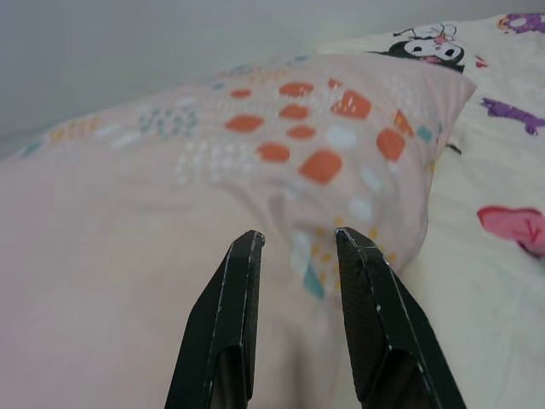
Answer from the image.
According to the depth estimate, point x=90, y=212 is 22.2 cm from the camera.
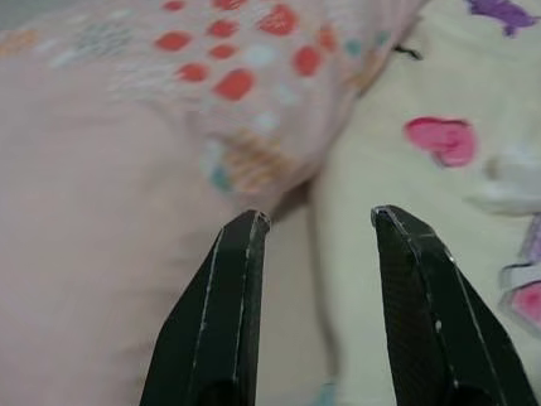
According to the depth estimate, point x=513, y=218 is 42.9 cm from the camera.
